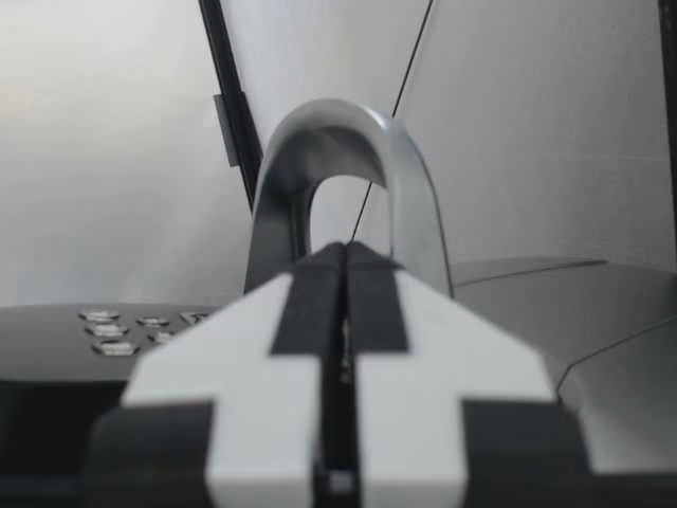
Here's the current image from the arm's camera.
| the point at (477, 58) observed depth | 15.6 inches. |
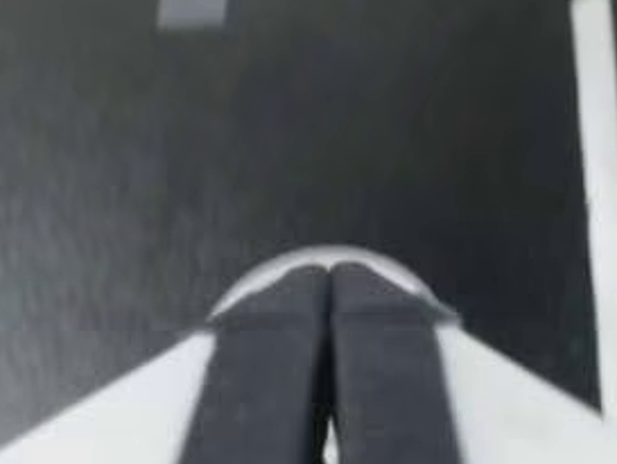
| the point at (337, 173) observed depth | 13.5 inches. |
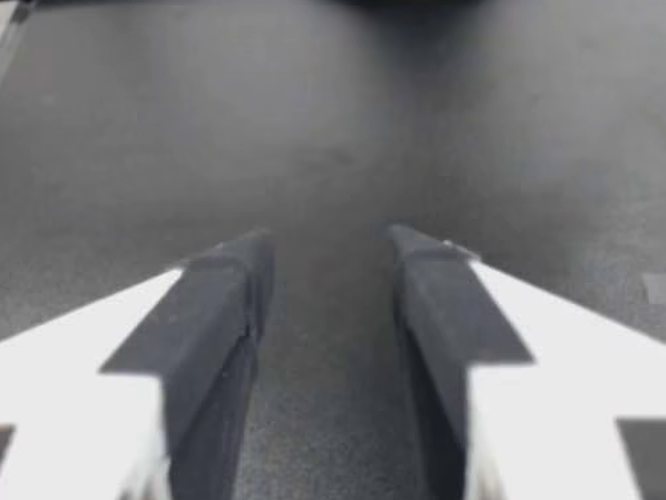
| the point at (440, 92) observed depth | 20.2 inches. |
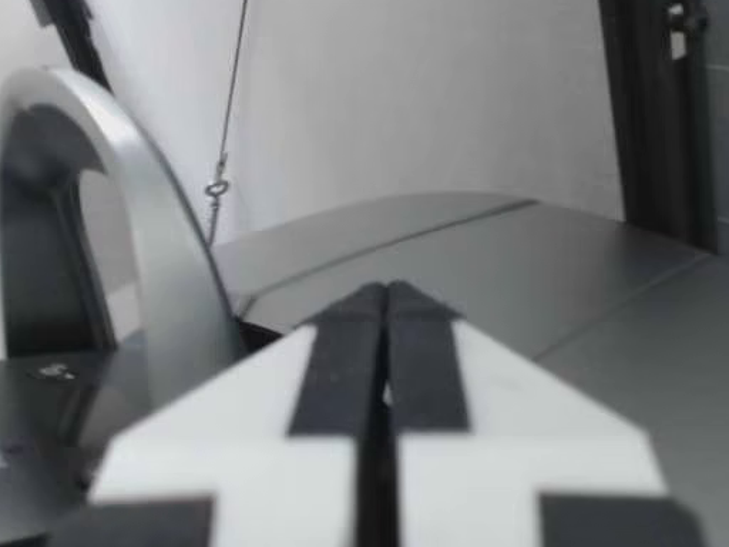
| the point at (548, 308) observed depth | 8.9 inches. |
